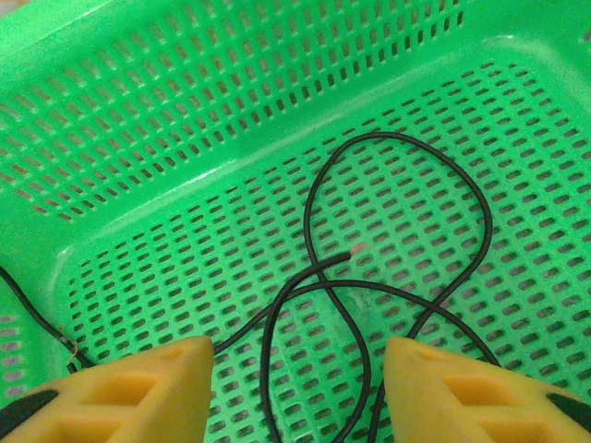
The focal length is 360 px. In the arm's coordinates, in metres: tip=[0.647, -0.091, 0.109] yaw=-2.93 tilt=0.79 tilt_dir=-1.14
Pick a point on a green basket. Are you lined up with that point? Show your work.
Green basket: at (169, 128)
Where the gripper would land if it went straight down: (335, 345)
Gap right in the picture ≈ -0.071 m
Gap up in the picture ≈ 0.098 m
Picture right, in the arm's axes = (cos(yaw), sin(yaw)) = (cos(-2.93), sin(-2.93)) = (-0.978, -0.210)
Picture up, in the arm's axes = (-sin(yaw), cos(yaw)) = (0.210, -0.978)
Move = gap right × picture right + gap up × picture up = -0.071 × (-0.978, -0.210) + 0.098 × (0.210, -0.978) = (0.090, -0.081) m
Goal = tip + move = (0.647, -0.091) + (0.090, -0.081) = (0.737, -0.172) m
Length of the move = √(0.090² + (-0.081)²) = 0.121 m
Lined up (within 0.02 m)? 0.121 ≥ 0.02, so no
